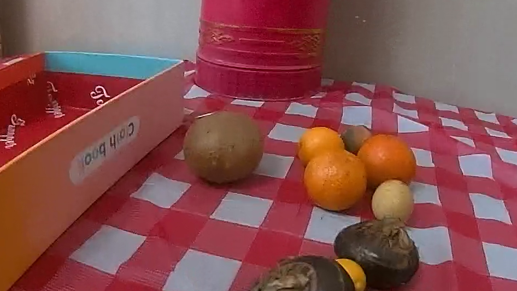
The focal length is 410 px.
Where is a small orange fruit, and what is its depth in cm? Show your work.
Pixel: (316, 140)
Endpoints: (298, 151), (338, 134)
Size in the image = √((338 − 298)² + (151 − 134)²) = 43 px
Physical size ≈ 3.1 cm
Distance from the camera = focal length × physical size ÷ size in the image = 410 × 3.1 ÷ 43 = 29.6 cm
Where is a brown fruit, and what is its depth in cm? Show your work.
Pixel: (224, 143)
Endpoints: (184, 154), (262, 140)
Size in the image = √((262 − 184)² + (154 − 140)²) = 79 px
Physical size ≈ 5.1 cm
Distance from the camera = focal length × physical size ÷ size in the image = 410 × 5.1 ÷ 79 = 26.5 cm
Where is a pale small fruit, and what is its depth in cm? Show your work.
Pixel: (392, 199)
Endpoints: (372, 198), (413, 202)
Size in the image = √((413 − 372)² + (202 − 198)²) = 41 px
Physical size ≈ 2.4 cm
Distance from the camera = focal length × physical size ÷ size in the image = 410 × 2.4 ÷ 41 = 24.0 cm
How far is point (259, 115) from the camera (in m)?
0.378
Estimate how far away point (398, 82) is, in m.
0.522
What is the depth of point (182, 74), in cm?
31.0
